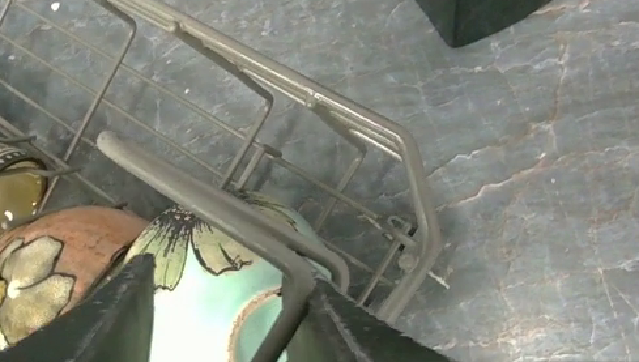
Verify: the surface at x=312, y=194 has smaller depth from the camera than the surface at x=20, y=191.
no
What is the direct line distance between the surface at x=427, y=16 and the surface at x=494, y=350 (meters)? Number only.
0.191
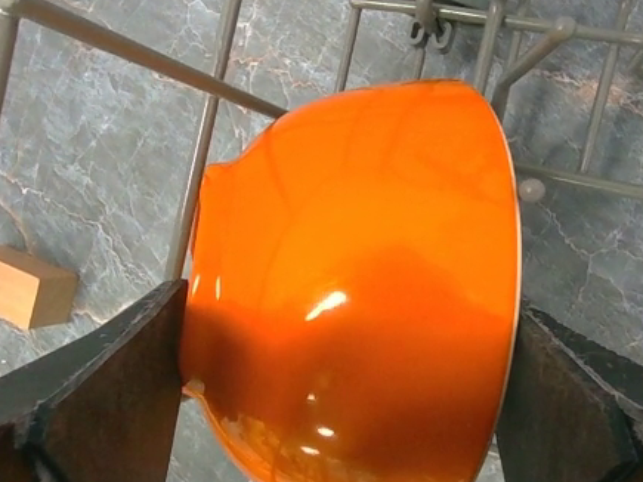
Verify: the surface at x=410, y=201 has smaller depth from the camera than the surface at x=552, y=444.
no
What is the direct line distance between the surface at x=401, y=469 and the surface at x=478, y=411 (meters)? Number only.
0.017
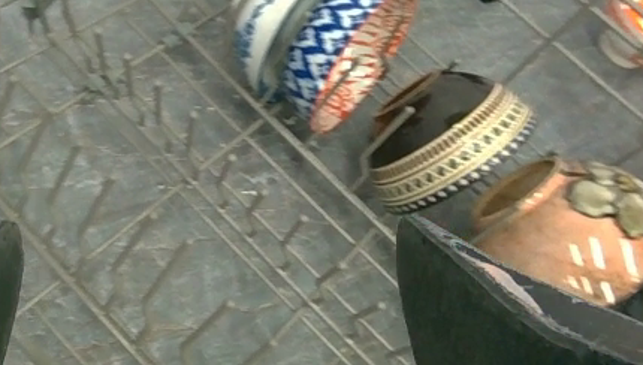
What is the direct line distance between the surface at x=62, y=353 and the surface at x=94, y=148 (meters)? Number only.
0.142
